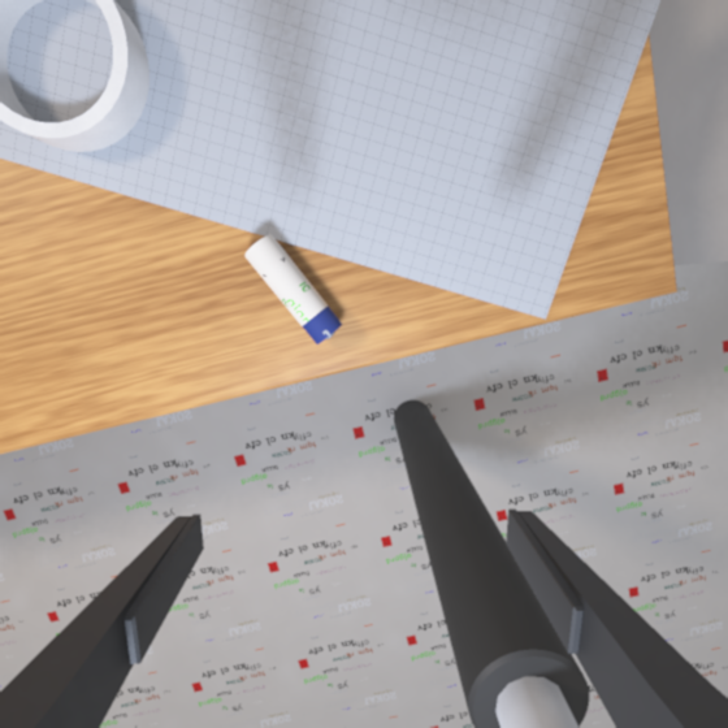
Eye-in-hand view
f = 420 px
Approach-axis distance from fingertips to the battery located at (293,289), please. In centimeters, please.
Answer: 15.5
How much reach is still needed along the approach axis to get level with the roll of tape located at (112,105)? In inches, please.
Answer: 6.2
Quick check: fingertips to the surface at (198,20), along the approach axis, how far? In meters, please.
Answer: 0.182
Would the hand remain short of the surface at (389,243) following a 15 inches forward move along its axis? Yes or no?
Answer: no
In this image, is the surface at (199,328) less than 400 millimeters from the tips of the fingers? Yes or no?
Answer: yes
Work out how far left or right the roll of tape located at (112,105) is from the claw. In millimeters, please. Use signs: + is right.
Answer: -132
